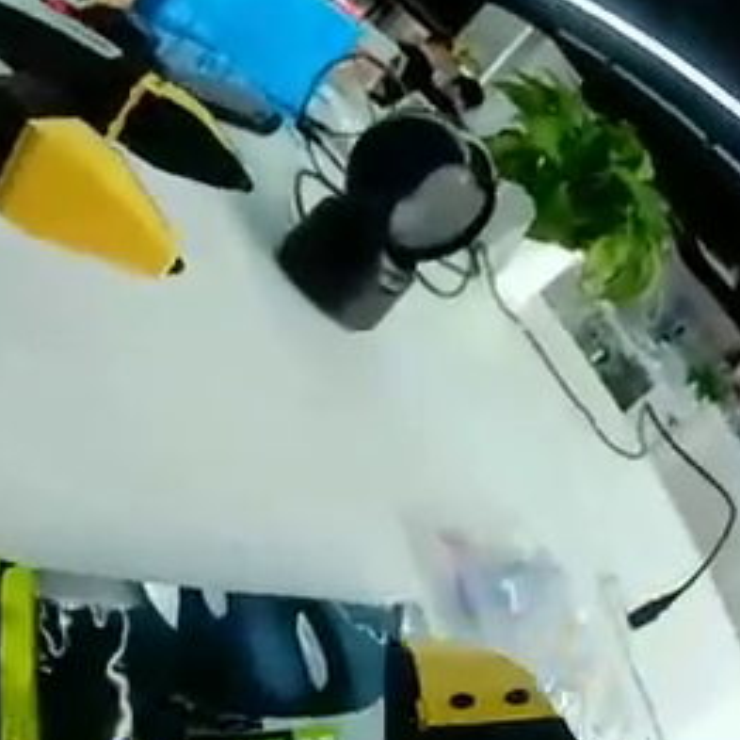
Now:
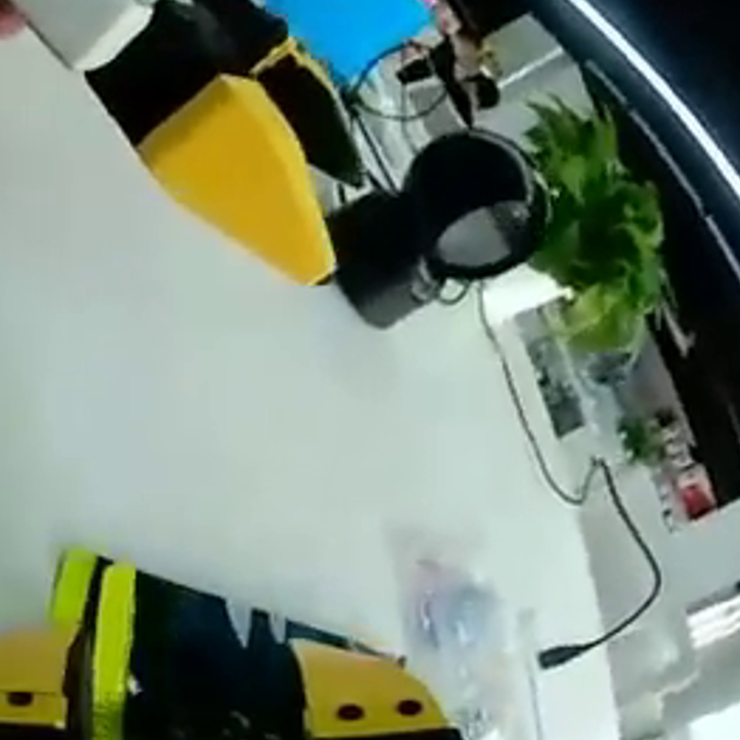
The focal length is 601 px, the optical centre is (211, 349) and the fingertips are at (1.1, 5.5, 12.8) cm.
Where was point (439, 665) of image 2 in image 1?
[483, 636]
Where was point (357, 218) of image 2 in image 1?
[312, 229]
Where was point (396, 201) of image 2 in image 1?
[339, 202]
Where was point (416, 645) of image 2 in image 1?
[449, 618]
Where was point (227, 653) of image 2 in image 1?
[153, 635]
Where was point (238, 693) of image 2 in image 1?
[175, 674]
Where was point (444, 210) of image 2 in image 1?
[388, 197]
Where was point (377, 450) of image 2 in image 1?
[372, 439]
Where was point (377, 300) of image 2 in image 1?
[355, 303]
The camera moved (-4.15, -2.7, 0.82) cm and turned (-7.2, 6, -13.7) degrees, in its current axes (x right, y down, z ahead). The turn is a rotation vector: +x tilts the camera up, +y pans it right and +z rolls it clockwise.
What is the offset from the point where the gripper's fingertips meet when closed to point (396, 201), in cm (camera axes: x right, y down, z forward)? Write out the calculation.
Same point in image 1: (339, 202)
Lens distortion: small
With the camera's turn undone = (339, 202) rotated by (7.2, -6, 13.7) degrees = (319, 152)
Parallax in x = 319 - 396 = -77 px
Pixels from centre = 319 - 211 = 108 px
Depth = (focal length * move right - pixels from centre * move ahead) / parallax = (601 * (-4.15) - 108 * 0.82) / (-77) = (-2494.15 - 88.56) / (-77) = -2582.71 / (-77) = 33.5 cm
Right of the camera ≈ 10.9 cm
Down from the camera ≈ -8.7 cm
Offset = (right, down, depth) - fingertips = (10.9, -8.7, 33.5) - (1.1, 5.5, 12.8) = (9.8, -14.2, 20.7) cm
Between the fingers? no
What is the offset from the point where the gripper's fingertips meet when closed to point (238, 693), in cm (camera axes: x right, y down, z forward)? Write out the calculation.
Same point in image 1: (175, 674)
Lens distortion: too large to triangulate
Depth by eye ≈ 13.9 cm
Right of the camera ≈ 0.7 cm
Down from the camera ≈ 9.0 cm
Offset = (right, down, depth) - fingertips = (0.7, 9.0, 13.9) - (1.1, 5.5, 12.8) = (-0.4, 3.5, 1.1) cm
Between the fingers? no
